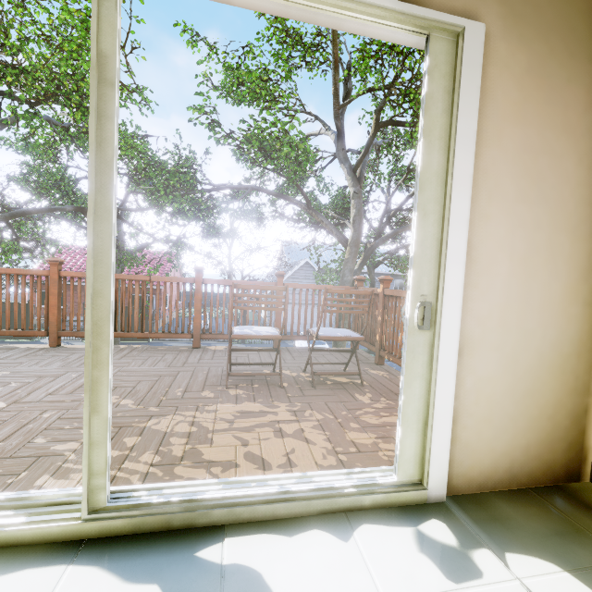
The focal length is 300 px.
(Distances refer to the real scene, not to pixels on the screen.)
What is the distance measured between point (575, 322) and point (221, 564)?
1.92m

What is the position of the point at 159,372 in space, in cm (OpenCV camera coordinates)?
(-136, 76, 296)

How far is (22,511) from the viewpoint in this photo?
1112 mm

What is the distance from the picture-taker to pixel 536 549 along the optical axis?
1.15m

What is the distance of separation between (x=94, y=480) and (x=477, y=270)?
1.81m

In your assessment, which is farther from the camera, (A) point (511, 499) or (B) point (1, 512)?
(A) point (511, 499)

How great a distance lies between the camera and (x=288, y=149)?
6.43m

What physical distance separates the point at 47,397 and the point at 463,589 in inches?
109

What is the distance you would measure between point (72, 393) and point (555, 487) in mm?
3214

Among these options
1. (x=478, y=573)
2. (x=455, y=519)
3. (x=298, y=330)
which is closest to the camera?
(x=478, y=573)

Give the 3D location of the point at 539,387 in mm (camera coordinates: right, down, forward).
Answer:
(1223, 457, 1485)

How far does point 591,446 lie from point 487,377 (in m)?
0.78

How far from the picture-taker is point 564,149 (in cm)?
143

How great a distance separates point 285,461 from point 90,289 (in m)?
1.28

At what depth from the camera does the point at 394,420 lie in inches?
86.0

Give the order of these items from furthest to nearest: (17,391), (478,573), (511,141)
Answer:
1. (17,391)
2. (511,141)
3. (478,573)

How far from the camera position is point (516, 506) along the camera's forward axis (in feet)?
4.50

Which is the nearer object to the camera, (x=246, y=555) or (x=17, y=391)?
(x=246, y=555)

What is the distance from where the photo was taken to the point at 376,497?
1.31 m

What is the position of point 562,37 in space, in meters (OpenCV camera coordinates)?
(1.25, -1.21, 1.39)

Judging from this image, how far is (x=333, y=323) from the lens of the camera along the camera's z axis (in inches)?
994

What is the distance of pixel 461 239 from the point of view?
4.30ft

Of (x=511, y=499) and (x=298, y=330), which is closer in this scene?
(x=511, y=499)
